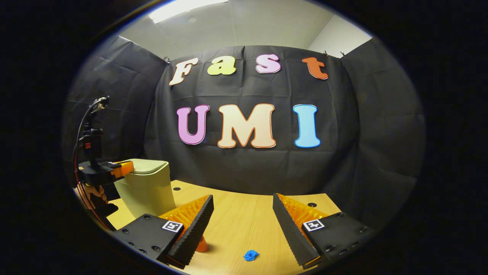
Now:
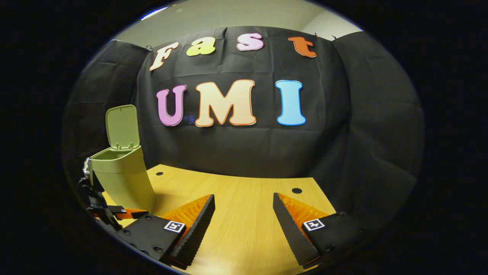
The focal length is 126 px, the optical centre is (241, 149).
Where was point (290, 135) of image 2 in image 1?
[306, 157]
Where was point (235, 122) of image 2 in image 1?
[257, 144]
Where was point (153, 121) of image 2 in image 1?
[172, 138]
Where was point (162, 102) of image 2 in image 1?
[183, 120]
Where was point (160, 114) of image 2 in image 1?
[180, 131]
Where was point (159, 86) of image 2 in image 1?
[179, 103]
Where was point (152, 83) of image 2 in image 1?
[172, 98]
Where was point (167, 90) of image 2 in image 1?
[188, 108]
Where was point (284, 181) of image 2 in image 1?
[300, 197]
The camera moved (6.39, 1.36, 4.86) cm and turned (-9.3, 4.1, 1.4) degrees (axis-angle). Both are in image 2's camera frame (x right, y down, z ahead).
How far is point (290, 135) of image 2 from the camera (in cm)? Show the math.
Match in image 1: (306, 157)
Lens distortion: too large to triangulate
Estimated depth ≈ 58.6 cm
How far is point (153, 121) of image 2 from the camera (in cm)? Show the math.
Match in image 1: (172, 138)
Lens distortion: too large to triangulate
Estimated depth ≈ 70.3 cm
